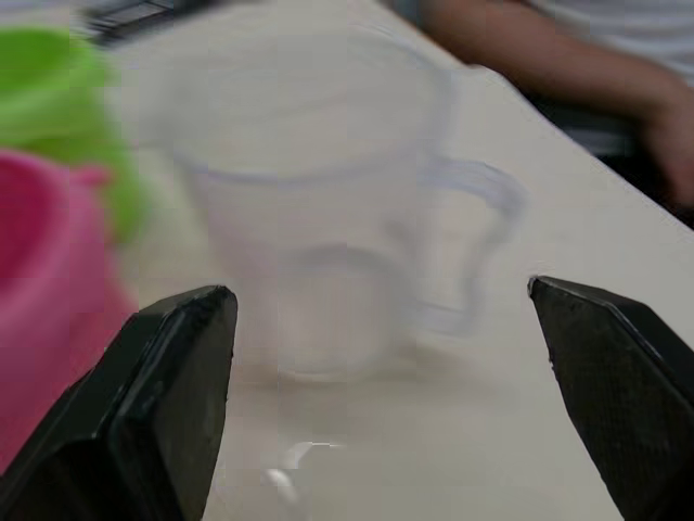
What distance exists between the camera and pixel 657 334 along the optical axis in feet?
0.22

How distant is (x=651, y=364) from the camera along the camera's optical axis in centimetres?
6.2

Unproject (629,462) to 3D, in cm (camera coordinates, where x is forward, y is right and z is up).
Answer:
(6.7, 4.5, -3.3)

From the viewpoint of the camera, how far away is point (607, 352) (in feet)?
0.23

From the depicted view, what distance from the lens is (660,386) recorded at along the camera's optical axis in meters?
0.06

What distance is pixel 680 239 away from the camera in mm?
202

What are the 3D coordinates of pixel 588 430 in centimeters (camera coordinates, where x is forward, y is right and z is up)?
(7.8, 4.5, -3.2)

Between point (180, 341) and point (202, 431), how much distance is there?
0.057 feet

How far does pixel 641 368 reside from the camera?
6.3cm

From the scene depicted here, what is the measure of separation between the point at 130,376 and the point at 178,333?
1.1 centimetres

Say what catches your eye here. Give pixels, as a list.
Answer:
- cup (326,217)

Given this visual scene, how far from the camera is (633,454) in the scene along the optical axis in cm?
6.6

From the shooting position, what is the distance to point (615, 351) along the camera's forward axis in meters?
0.07

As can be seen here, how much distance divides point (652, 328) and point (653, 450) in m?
0.02
